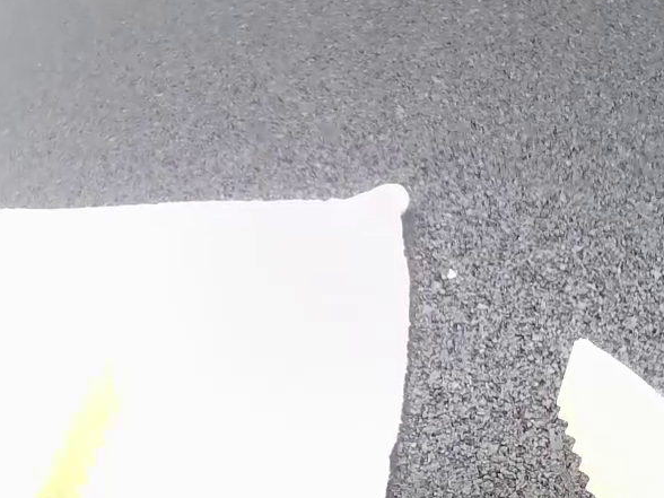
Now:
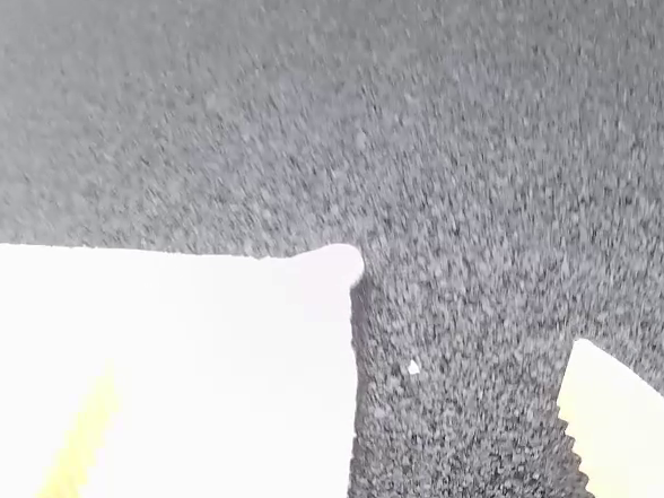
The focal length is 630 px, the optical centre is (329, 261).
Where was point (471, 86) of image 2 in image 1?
[484, 70]
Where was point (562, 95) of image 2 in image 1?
[556, 74]
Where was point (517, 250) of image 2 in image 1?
[525, 186]
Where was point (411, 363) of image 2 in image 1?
[449, 270]
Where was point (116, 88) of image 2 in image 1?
[183, 79]
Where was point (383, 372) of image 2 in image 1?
[428, 278]
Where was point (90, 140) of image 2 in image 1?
[163, 121]
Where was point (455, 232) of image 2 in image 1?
[477, 175]
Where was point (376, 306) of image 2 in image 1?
[419, 231]
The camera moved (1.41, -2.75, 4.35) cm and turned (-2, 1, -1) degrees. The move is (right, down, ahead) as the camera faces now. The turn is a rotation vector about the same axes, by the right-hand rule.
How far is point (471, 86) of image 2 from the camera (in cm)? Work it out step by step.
Same point in image 1: (484, 70)
Lens distortion: too large to triangulate
Depth by eye ≈ 18.2 cm
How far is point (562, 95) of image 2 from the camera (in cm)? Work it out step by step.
Same point in image 1: (556, 74)
Lens distortion: too large to triangulate
Depth by eye ≈ 17.1 cm
